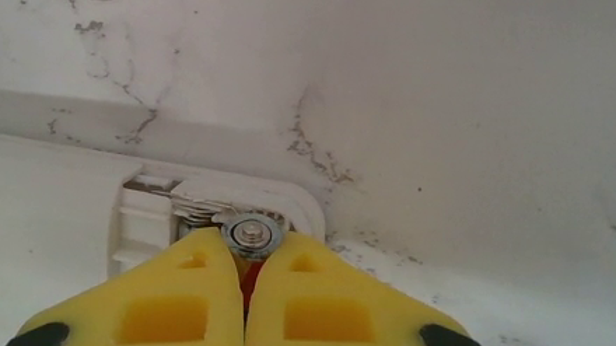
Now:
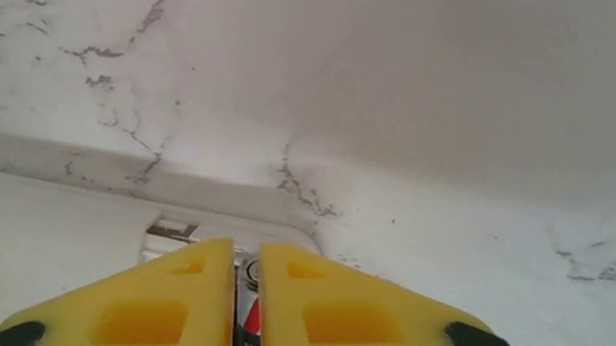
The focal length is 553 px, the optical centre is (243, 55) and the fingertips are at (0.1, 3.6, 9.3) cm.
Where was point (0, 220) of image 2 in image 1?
out of view
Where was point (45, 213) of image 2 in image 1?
[24, 172]
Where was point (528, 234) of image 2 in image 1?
[577, 206]
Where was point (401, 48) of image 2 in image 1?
out of view
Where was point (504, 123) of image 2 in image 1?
[554, 76]
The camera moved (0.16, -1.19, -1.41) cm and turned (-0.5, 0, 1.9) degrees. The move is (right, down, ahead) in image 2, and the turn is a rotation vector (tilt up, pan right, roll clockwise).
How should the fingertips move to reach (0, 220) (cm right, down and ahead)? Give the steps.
Match in image 1: out of view, so can't triangulate
Estimated depth ≈ 12.7 cm
Right of the camera = (x - centre x) × depth / focal length = (0 - 243) × 12.7 / 553 = -5.6 cm
Down from the camera = (y - centre y) × depth / focal length = (220 - 55) × 12.7 / 553 = 3.8 cm
Offset = (right, down, depth) - fingertips = (-5.6, 3.8, 12.7) - (0.1, 3.6, 9.3) = (-5.7, 0.2, 3.4) cm
Between the fingers? no
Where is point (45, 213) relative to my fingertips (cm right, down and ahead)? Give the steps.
Match in image 1: (24, 172)
Lens distortion: small
Corrected for the turn = (24, 172) rotated by (0.5, 0, -1.9) degrees = (28, 174)
Disparity in y = 174 - 213 = -39 px
Pixels from centre = 174 - 55 = 119 px
Depth = (focal length × move down - pixels from centre × move ahead) / disparity = (553 × (-1.19) - 119 × (-1.41)) / (-39) = (-658.07 - (-167.79)) / (-39) = -490.28 / (-39) = 12.6 cm
Right of the camera = (x - centre x) × depth / focal length = (45 - 243) × 12.6 / 553 = -4.5 cm
Down from the camera = (y - centre y) × depth / focal length = (213 - 55) × 12.6 / 553 = 3.6 cm
Offset = (right, down, depth) - fingertips = (-4.5, 3.6, 12.6) - (0.1, 3.6, 9.3) = (-4.6, 0.0, 3.3) cm
Between the fingers? no
